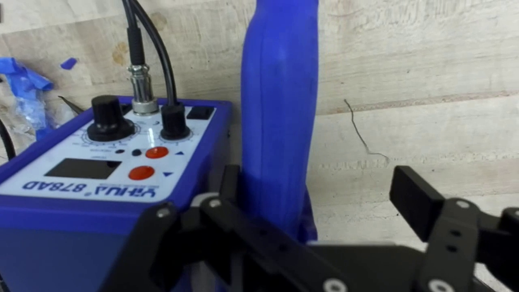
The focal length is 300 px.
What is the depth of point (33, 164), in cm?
14.8
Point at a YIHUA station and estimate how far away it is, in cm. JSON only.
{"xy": [107, 188], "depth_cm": 13.5}
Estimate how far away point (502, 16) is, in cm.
19.8
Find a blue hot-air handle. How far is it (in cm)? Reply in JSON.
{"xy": [279, 118], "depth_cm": 13.4}
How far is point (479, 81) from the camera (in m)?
0.218
